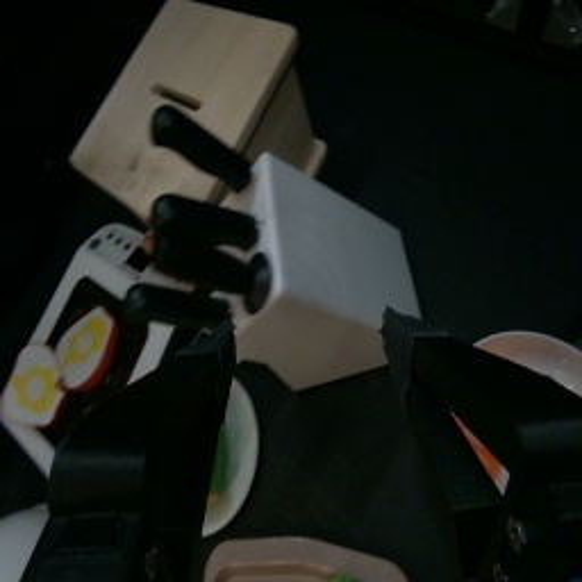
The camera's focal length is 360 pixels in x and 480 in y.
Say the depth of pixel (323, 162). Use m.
Roughly 0.345 meters.
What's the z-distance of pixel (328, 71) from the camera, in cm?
Roughly 38.2 centimeters.
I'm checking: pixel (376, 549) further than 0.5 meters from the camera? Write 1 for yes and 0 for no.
0
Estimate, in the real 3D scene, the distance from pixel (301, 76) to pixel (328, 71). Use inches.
Roughly 1.2 inches.
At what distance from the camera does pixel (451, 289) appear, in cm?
Roughly 26.7 centimeters.
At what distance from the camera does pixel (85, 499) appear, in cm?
Roughly 6.9 centimeters.
